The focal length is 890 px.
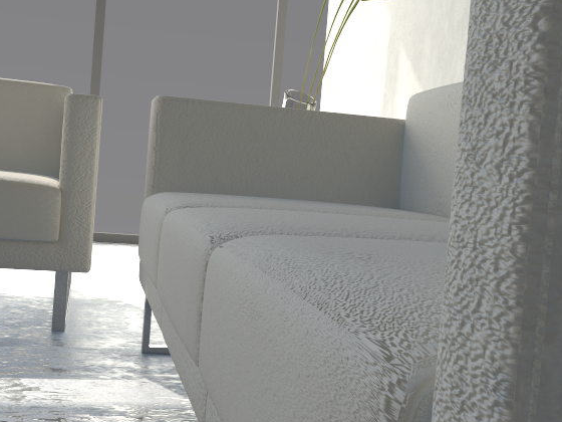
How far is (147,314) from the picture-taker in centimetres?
204

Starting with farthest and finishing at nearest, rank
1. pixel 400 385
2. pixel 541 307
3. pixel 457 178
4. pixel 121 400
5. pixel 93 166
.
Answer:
1. pixel 93 166
2. pixel 121 400
3. pixel 400 385
4. pixel 457 178
5. pixel 541 307

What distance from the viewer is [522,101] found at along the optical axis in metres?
0.28

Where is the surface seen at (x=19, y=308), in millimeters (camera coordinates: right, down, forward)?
(-732, 275, 2508)

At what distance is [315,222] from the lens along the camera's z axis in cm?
108

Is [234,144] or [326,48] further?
[326,48]

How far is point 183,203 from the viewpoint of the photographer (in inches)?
59.7

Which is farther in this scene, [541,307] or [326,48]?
[326,48]

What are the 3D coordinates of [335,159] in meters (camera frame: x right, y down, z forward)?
(0.13, -0.12, 2.11)

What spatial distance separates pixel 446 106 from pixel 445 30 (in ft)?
2.45

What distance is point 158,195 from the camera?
1.81m

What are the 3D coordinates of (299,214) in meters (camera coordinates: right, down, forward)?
(0.03, 0.00, 1.23)

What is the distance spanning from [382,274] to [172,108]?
1547 millimetres

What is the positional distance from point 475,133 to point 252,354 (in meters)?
0.32

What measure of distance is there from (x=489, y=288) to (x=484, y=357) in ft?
0.07

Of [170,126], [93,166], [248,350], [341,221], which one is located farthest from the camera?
[93,166]

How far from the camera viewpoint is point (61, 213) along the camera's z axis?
2.20 meters

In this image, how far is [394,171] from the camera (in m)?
2.14

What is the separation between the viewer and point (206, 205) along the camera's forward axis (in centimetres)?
151

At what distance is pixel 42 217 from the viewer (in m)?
2.18

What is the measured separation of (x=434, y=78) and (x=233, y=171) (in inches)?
32.7

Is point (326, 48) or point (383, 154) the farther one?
point (326, 48)

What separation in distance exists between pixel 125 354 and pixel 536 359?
5.98 feet
